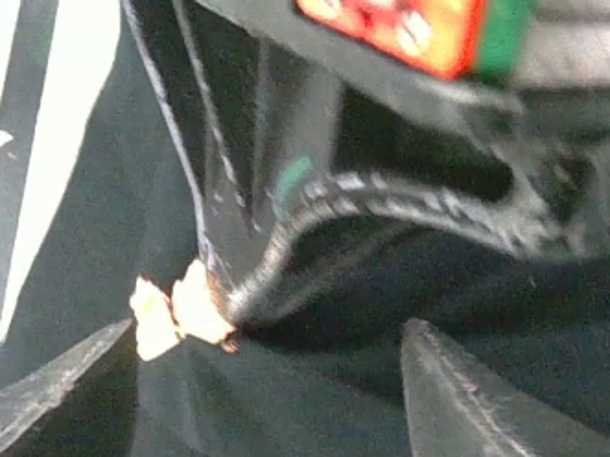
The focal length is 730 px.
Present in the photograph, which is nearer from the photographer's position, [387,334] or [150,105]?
[387,334]

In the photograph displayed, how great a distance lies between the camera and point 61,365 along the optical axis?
0.363 feet

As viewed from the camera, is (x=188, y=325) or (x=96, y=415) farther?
(x=188, y=325)

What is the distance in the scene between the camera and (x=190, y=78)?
136 millimetres

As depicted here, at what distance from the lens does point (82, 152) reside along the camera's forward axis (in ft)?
0.939

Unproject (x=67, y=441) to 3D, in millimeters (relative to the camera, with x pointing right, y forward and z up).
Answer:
(-32, 97, -29)

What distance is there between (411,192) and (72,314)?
0.696 ft

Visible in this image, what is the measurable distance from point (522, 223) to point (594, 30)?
0.050ft

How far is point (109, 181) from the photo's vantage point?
0.278m

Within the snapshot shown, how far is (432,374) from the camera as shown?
4.34 inches

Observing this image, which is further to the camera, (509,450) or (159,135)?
(159,135)

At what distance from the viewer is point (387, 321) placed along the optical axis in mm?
202

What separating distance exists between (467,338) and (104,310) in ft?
0.422

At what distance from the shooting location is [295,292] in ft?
0.439

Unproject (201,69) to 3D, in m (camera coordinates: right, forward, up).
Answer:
(-0.016, 0.116, 0.025)

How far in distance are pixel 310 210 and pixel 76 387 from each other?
0.042 meters

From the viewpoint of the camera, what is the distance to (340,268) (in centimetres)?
12.4

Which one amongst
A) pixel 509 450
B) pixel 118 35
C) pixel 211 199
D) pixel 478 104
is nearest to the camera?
pixel 478 104

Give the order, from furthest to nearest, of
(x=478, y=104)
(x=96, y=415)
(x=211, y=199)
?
(x=211, y=199) → (x=96, y=415) → (x=478, y=104)

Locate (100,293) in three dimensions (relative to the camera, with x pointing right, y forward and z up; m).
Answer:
(-0.074, 0.260, -0.024)

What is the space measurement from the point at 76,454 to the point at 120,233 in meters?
0.174

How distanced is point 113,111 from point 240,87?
18.1cm

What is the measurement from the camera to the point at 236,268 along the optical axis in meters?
0.143
